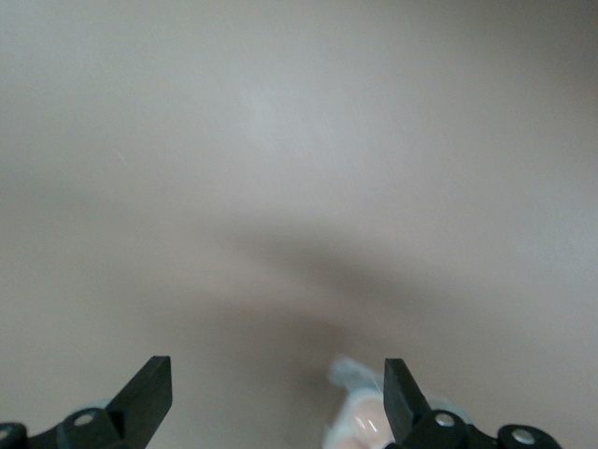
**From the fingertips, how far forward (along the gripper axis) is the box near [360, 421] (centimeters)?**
17.1

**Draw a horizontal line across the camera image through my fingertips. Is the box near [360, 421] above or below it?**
below

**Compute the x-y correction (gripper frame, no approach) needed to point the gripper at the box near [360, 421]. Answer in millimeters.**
66 to the right, 139 down

